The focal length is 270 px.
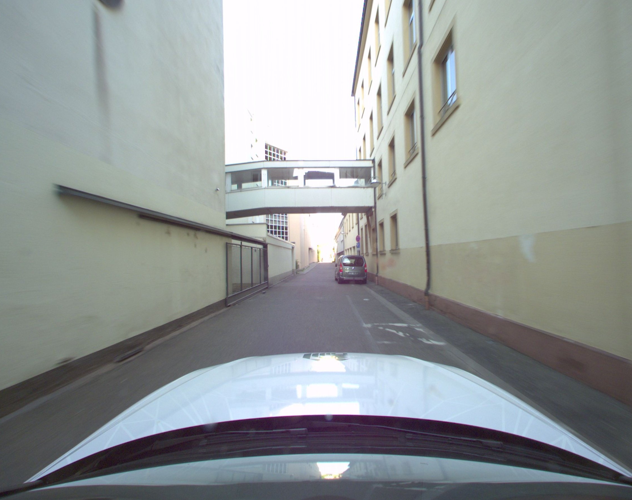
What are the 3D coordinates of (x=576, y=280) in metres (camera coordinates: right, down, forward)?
(3.02, 0.34, 3.08)

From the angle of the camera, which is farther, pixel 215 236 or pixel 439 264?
pixel 215 236

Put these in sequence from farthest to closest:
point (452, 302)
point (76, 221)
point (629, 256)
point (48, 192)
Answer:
point (452, 302) > point (76, 221) > point (48, 192) > point (629, 256)

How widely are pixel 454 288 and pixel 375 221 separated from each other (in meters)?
9.78

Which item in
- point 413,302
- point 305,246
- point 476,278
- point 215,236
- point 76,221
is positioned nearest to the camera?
point 76,221

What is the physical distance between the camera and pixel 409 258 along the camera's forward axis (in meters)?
9.56

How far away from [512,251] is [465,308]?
1.83 m

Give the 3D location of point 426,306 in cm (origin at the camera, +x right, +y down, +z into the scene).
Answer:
(308, 155, 750)

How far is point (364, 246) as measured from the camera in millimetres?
21264

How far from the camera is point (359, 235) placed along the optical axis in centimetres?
2365

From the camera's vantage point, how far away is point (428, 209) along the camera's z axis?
288 inches

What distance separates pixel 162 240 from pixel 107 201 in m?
1.39

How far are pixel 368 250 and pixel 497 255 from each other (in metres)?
14.5

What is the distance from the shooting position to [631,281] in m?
2.42

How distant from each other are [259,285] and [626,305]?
11469 mm

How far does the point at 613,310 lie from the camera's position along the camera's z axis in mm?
2685

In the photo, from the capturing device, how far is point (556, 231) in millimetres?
3329

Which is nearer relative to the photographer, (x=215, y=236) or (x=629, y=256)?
(x=629, y=256)

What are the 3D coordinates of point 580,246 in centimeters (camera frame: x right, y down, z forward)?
(299, -4, 300)

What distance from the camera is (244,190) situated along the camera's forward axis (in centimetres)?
1578

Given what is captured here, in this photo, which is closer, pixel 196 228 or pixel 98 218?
pixel 98 218

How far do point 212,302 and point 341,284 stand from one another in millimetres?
10353

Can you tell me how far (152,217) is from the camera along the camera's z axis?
500 centimetres
